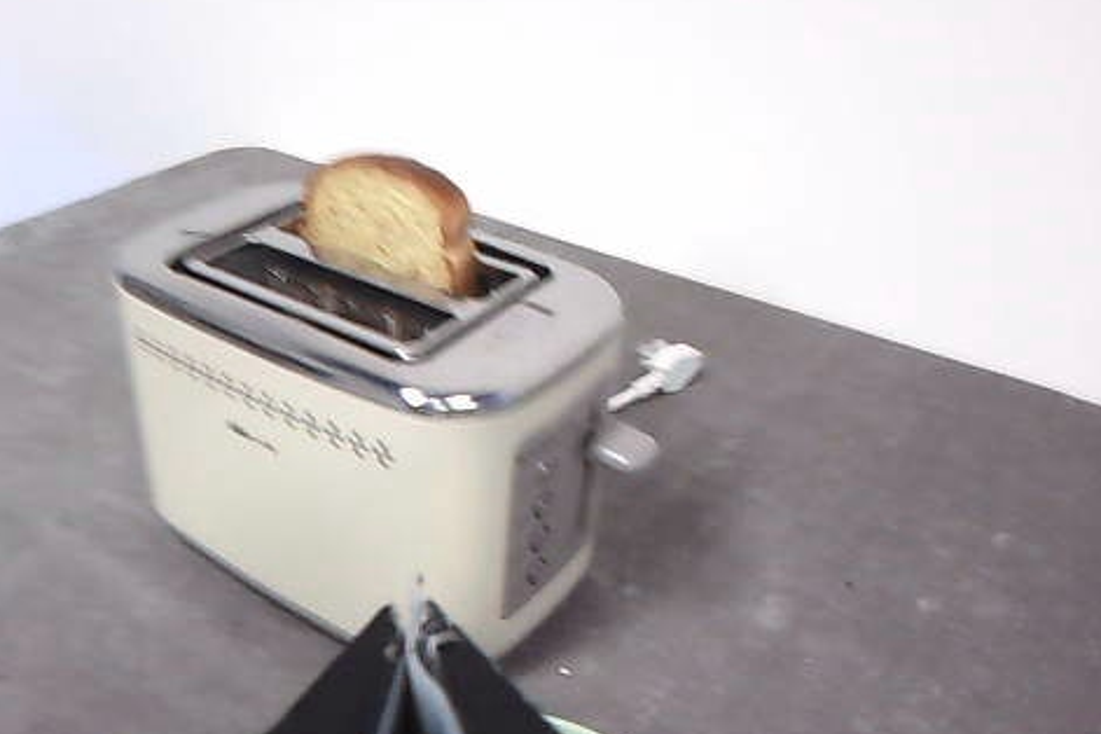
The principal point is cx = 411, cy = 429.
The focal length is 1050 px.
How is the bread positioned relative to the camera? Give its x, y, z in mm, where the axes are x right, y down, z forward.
(-13, -103, 507)
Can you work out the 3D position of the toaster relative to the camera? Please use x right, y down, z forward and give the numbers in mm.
(-23, 4, 451)
